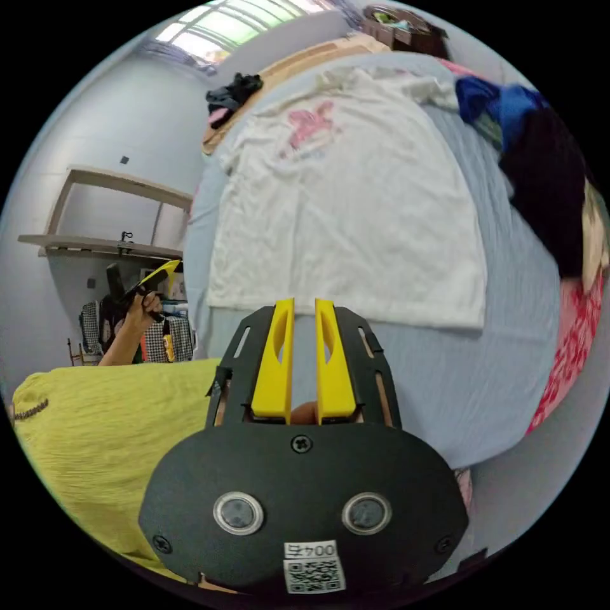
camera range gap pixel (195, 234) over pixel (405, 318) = 0.49 metres
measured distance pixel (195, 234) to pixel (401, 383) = 1.16 metres
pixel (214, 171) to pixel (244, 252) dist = 0.67 metres
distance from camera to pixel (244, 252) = 0.62 metres
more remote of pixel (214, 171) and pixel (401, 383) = Pixel (214, 171)
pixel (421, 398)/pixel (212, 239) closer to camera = Pixel (421, 398)
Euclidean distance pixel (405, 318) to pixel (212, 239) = 0.85 metres
